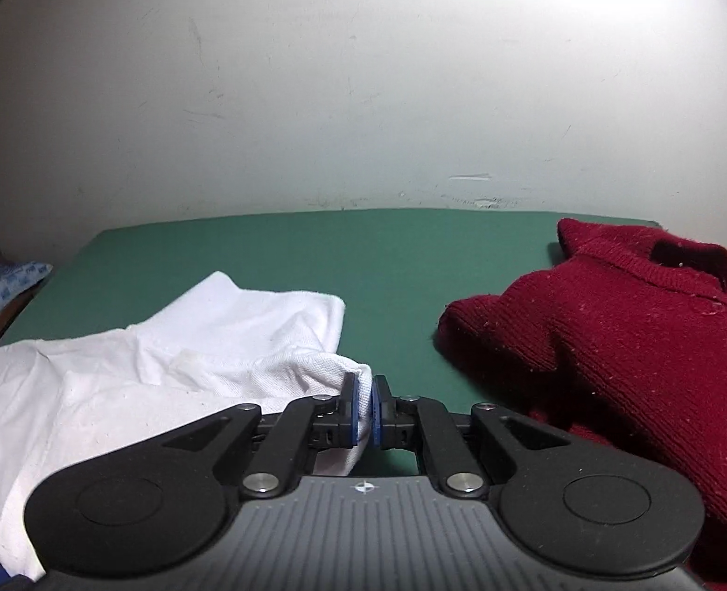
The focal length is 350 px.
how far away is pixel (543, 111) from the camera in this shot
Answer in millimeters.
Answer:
About 290 mm
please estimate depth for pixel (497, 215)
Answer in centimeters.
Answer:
About 32.9 cm
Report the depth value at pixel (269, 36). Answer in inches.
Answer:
About 11.0 in
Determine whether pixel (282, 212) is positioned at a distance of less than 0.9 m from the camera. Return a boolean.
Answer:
True
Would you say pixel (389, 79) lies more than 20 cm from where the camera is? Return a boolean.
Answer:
True
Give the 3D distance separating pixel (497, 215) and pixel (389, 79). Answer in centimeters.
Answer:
About 17.6 cm
